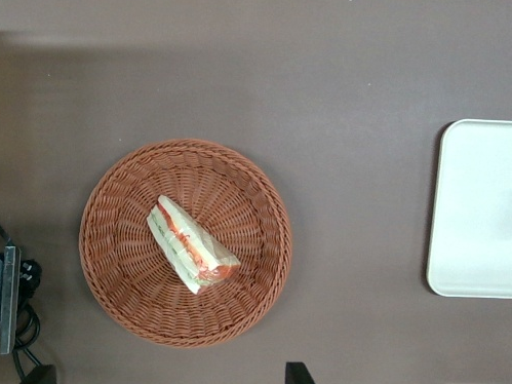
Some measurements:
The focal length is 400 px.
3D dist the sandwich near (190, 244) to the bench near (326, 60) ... 0.33 m
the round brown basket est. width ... 0.30 m
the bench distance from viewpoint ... 0.57 m
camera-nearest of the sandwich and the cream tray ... the sandwich
